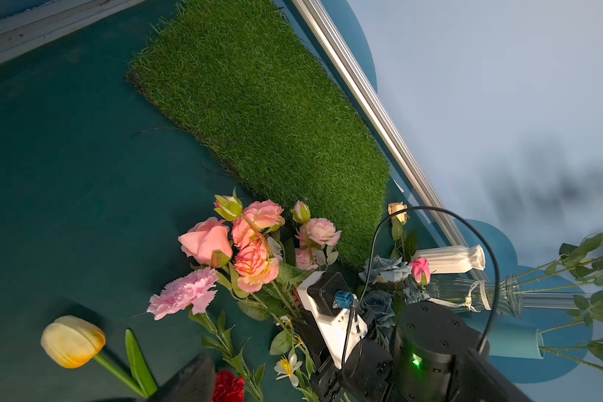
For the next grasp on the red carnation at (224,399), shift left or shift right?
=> Left
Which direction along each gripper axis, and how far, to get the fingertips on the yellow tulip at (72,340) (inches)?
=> Left by 9.2 inches, down by 4.1 inches, forward by 3.3 inches
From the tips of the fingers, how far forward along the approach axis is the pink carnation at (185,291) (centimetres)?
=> 12.9 centimetres
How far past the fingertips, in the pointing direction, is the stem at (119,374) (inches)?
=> 3.5 inches
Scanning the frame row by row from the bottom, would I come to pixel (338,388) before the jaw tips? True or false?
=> True
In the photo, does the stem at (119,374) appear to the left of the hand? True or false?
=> True
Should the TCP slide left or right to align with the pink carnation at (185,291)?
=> Left
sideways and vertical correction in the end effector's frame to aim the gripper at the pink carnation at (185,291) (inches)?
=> Left by 6.1 inches, down by 3.6 inches
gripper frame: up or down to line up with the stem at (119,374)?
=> Down
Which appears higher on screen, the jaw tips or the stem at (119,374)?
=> The jaw tips
